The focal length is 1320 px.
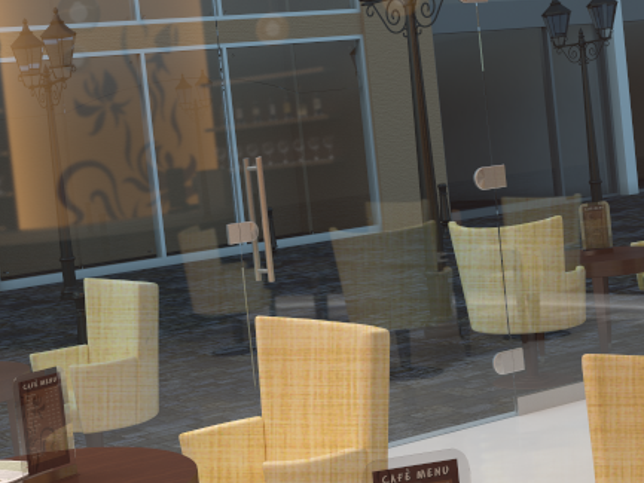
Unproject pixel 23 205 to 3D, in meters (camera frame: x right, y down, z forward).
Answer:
(-1.30, -0.16, 5.66)

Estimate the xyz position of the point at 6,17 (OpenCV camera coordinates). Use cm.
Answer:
(-137, -98, 561)

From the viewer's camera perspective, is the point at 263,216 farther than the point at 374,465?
Yes

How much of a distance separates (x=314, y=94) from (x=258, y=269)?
927 mm

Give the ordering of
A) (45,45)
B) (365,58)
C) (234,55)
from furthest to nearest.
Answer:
(365,58), (234,55), (45,45)

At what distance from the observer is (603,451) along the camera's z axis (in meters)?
3.27

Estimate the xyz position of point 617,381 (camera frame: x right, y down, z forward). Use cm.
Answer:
(70, 33, 328)

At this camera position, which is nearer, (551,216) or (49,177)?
(49,177)

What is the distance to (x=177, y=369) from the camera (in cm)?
612

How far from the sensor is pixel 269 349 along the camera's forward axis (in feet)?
15.0

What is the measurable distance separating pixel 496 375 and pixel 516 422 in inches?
10.6

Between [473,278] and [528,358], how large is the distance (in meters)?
0.59

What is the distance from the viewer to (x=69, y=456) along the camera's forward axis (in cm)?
391

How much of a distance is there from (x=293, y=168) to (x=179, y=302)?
910mm

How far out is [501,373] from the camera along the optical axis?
729 cm

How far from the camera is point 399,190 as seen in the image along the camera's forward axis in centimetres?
688

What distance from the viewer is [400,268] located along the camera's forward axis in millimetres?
6889

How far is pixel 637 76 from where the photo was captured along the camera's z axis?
7.90 metres

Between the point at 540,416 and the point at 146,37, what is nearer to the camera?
the point at 146,37

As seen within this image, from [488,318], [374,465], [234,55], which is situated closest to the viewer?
[374,465]

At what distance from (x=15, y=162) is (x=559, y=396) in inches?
136

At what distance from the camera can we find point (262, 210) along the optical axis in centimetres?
633

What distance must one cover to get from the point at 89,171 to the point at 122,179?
167 mm
